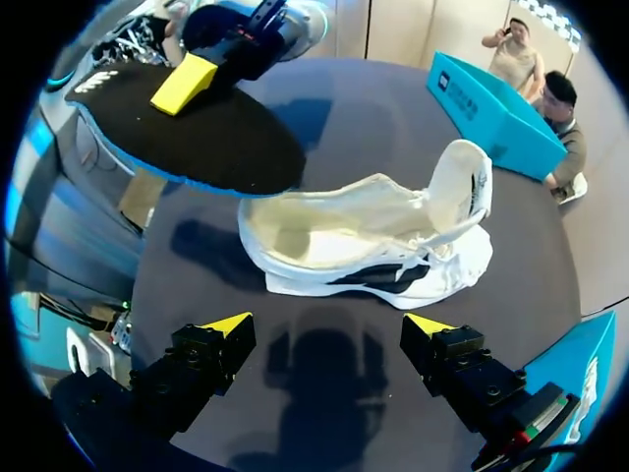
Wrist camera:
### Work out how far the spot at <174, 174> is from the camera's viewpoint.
About 3 inches.

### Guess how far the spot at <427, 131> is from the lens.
About 14 inches.

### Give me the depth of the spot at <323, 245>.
About 9 inches.

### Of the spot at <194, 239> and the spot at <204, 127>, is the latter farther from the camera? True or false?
False.

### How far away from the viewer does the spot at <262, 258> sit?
About 7 inches.

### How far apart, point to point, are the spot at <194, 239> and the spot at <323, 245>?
About 8 inches.

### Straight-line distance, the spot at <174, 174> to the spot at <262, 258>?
About 4 inches.

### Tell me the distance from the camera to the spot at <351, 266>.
About 6 inches.

